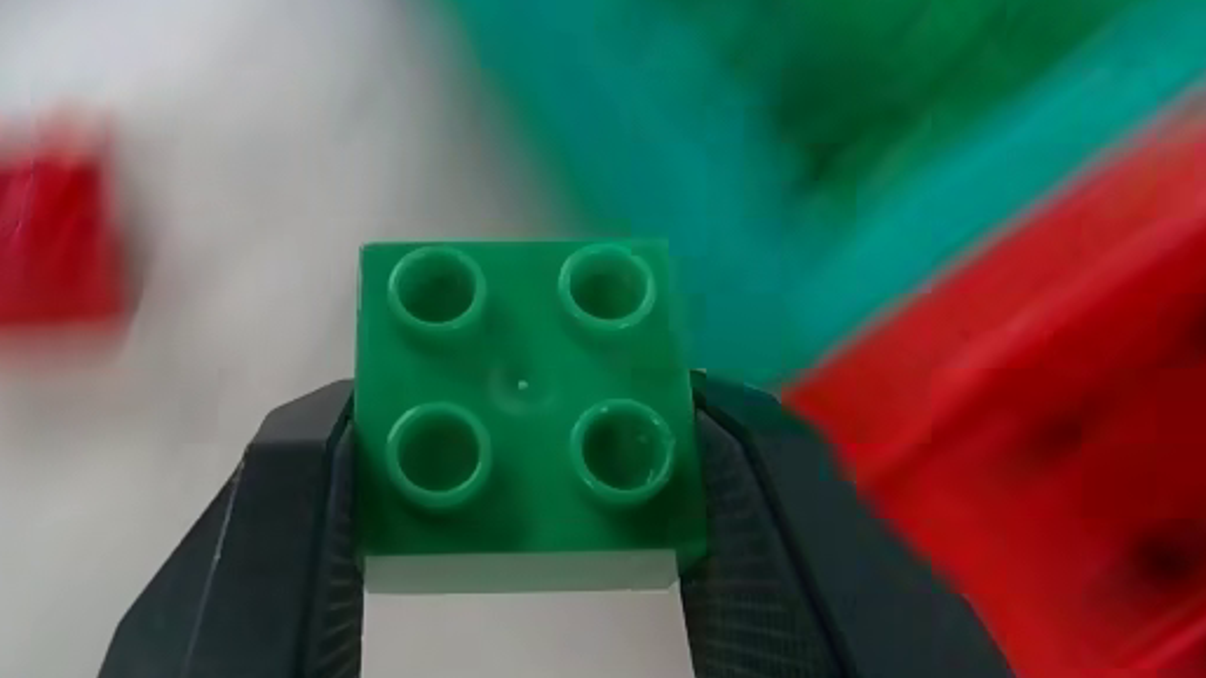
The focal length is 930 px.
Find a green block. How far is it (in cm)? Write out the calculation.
Location: (524, 416)
Opposite edges: (353, 401), (690, 401)
Apparent span = 690 - 353 = 337 px
Actual span ≈ 3.2 cm
Distance = focal length · actual span / apparent span = 930 · 3.2 / 337 = 8.8 cm
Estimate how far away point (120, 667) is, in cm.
6.1
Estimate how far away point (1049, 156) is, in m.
0.106
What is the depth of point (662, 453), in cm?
8.3
